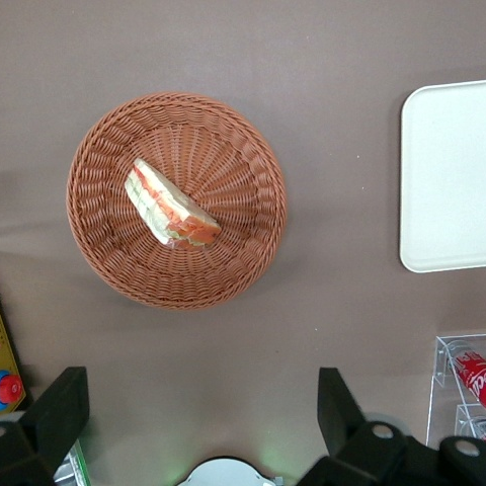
Sorting detections by x ascending, would the sandwich come after or before an object sitting exactly at the image centre? Return JSON. Answer: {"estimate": "before"}
Of right or left, which half of the picture lacks the sandwich? Return JSON. Answer: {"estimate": "right"}
